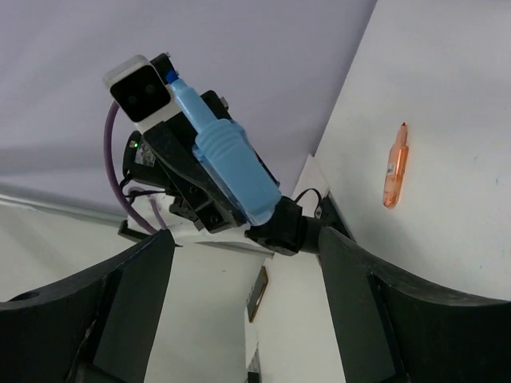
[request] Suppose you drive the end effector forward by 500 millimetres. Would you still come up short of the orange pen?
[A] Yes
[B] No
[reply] [B] No
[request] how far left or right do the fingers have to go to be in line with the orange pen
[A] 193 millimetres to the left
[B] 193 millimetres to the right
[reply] [B] 193 millimetres to the right
